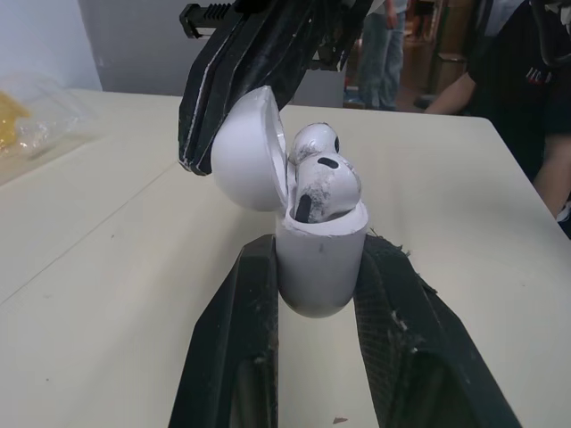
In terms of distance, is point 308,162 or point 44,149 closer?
point 308,162

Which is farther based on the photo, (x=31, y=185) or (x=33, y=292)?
(x=31, y=185)

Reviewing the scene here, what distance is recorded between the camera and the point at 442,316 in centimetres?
6.3

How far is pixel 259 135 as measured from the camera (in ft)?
0.24

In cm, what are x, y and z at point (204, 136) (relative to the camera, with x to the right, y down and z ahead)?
(-2.0, -2.0, 8.8)

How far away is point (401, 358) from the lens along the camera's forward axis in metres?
0.06

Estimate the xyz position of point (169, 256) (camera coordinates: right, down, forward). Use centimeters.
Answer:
(-8.8, 3.2, 26.3)

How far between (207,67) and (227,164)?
0.04 metres

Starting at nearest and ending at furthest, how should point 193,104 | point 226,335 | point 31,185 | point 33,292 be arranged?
point 226,335 → point 193,104 → point 33,292 → point 31,185

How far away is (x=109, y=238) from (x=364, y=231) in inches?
10.43

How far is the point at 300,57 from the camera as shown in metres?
0.11

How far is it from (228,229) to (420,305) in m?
0.23

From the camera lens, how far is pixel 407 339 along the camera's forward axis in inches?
2.36

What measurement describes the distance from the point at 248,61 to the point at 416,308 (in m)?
0.07

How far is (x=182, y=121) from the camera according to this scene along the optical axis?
9.0 cm

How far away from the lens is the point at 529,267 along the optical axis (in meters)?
0.24

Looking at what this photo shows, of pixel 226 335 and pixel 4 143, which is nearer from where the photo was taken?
pixel 226 335

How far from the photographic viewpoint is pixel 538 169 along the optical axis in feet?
2.77

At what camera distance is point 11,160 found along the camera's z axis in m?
0.40

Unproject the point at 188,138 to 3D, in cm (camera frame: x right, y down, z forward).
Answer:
(-2.5, -1.9, 8.7)

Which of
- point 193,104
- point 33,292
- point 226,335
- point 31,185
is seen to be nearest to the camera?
point 226,335

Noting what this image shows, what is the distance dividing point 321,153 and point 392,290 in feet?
0.11

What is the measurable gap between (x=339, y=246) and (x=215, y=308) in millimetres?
27
